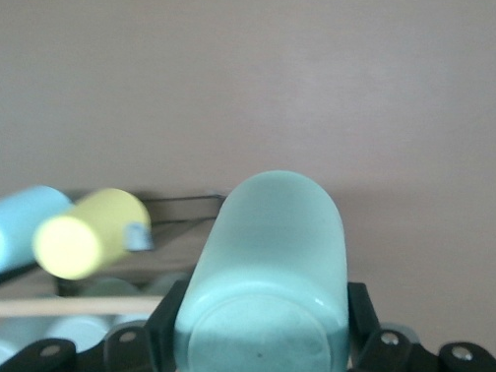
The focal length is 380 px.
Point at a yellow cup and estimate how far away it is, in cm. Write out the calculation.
Position in the image: (77, 243)
Endpoints: (74, 206), (109, 264)
Apparent size = sqrt((109 - 74)**2 + (264 - 206)**2) = 68 px
True size ~ 6.0 cm
Depth = focal length * true size / apparent size = 380 * 6.0 / 68 = 33.5 cm
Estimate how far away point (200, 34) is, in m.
0.467
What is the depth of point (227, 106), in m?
0.472
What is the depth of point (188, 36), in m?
0.468
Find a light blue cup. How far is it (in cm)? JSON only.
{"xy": [261, 325], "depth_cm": 11.6}
